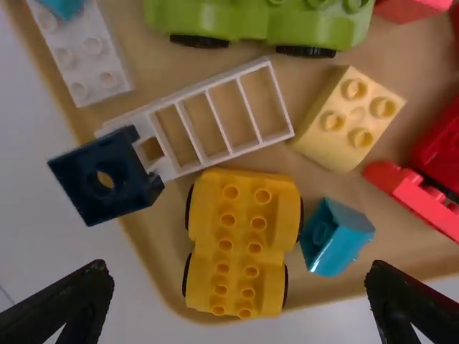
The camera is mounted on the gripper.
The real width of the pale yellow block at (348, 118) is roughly 3.5 cm.
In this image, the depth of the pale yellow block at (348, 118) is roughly 13.0 cm.
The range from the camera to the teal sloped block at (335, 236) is 14.7 cm.
